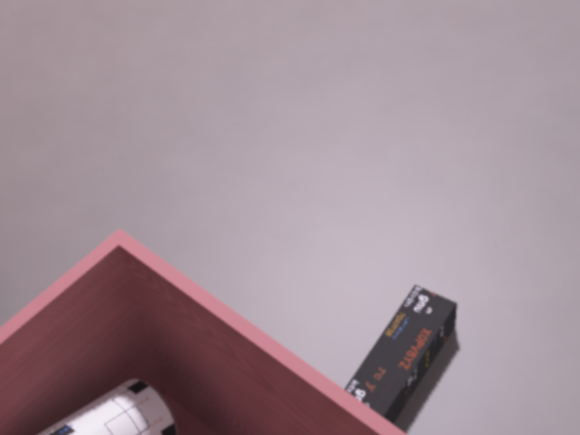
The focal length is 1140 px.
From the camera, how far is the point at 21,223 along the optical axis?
1173 millimetres

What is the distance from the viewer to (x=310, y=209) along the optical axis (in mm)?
1155

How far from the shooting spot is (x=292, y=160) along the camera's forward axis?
3.941 feet

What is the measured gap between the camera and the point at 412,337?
100.1 centimetres

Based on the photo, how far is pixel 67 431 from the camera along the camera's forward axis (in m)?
0.854

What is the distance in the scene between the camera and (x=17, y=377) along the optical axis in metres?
0.844

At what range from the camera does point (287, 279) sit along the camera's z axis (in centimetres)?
110.1
